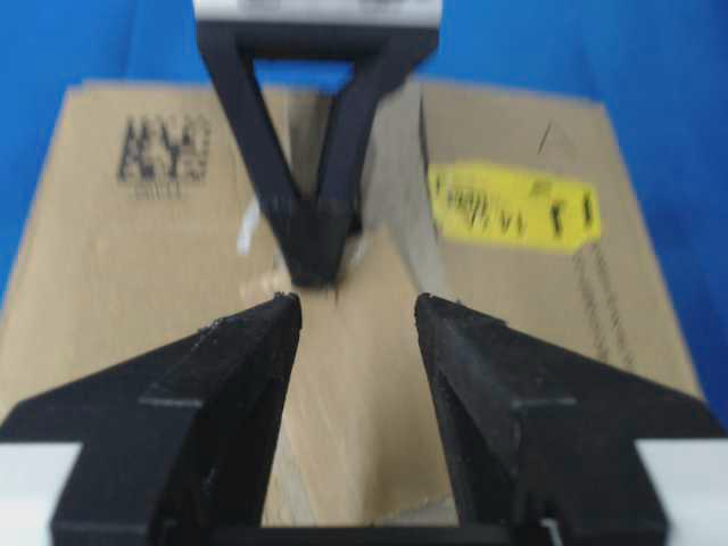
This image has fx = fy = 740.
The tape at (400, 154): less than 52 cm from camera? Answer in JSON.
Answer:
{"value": true}
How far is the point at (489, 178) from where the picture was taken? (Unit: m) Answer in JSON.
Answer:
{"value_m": 0.264}
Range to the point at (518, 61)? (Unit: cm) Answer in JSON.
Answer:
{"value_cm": 47.2}
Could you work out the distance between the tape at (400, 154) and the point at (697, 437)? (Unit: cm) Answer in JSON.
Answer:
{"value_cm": 19.7}
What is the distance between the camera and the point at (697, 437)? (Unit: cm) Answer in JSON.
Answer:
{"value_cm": 7.6}
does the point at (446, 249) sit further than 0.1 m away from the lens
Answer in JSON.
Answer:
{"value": true}
